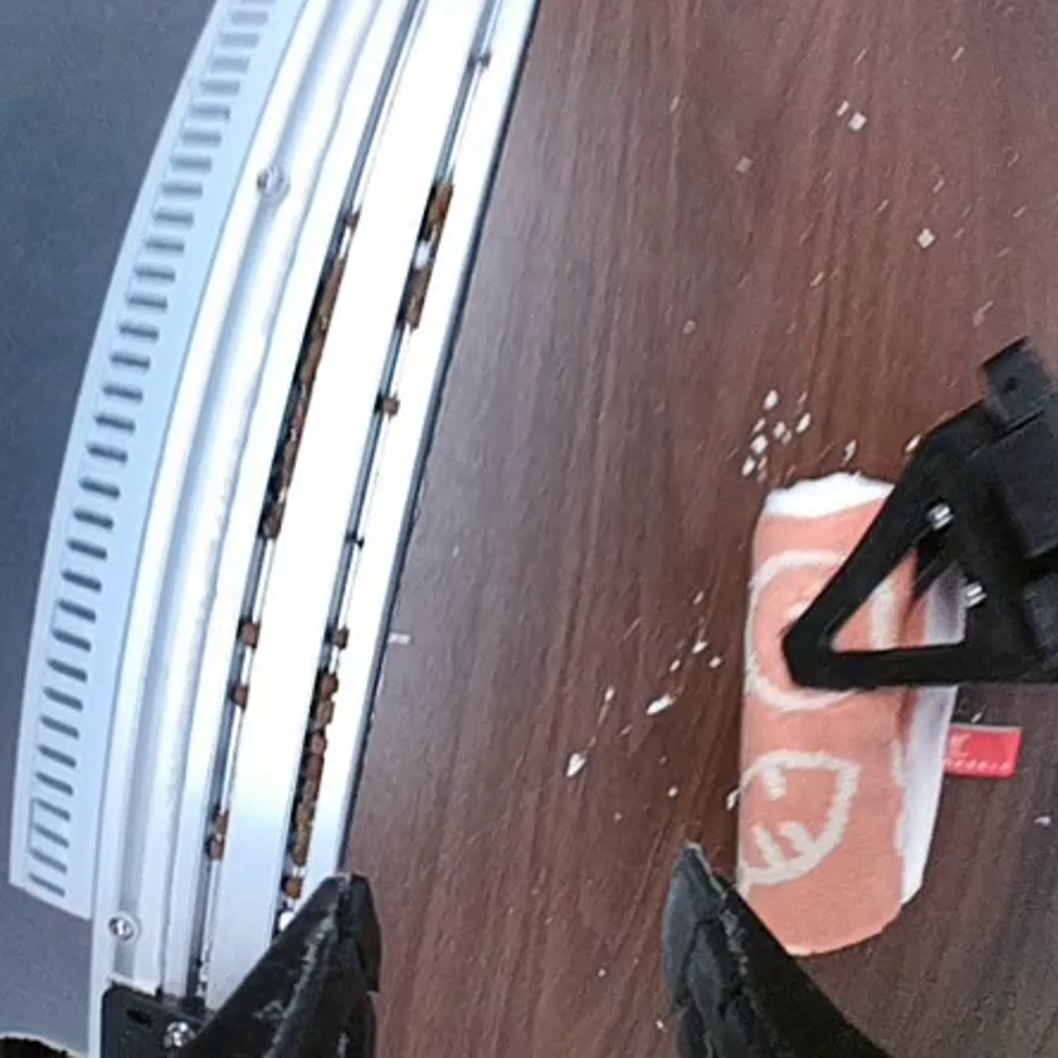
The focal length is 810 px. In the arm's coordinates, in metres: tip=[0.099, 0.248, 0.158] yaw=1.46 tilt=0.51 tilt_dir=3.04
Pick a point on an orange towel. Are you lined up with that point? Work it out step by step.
Orange towel: pixel (842, 766)
Where the gripper would land: (526, 701)
Offset right in the picture ≈ 0.085 m
Offset up in the picture ≈ -0.014 m
Picture right, in the arm's axes = (cos(yaw), sin(yaw)) = (cos(1.46), sin(1.46)) = (0.111, 0.994)
Picture up, in the arm's axes = (-sin(yaw), cos(yaw)) = (-0.994, 0.111)
Move = offset right × picture right + offset up × picture up = 0.085 × (0.111, 0.994) + (-0.014) × (-0.994, 0.111) = (0.023, 0.083) m
Target = tip + move = (0.099, 0.248) + (0.023, 0.083) = (0.122, 0.331) m
Length of the move = √(0.023² + 0.083²) = 0.086 m
Lined up (within 0.02 m)? 0.086 ≥ 0.02, so no
